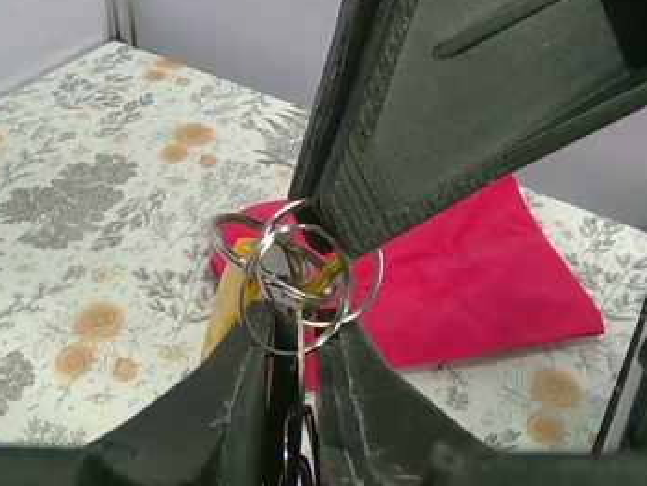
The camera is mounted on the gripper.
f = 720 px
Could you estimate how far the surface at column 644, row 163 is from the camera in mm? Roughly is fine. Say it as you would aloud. seven hundred twenty-six millimetres
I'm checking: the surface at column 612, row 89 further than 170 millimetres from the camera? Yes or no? no
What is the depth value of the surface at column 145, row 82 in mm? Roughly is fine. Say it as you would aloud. eight hundred fifty-four millimetres
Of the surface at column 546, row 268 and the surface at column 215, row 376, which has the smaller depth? the surface at column 215, row 376
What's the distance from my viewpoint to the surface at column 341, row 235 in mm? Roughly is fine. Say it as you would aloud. one hundred eighteen millimetres
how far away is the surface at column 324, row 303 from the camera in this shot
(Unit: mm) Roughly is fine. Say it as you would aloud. one hundred twenty-six millimetres
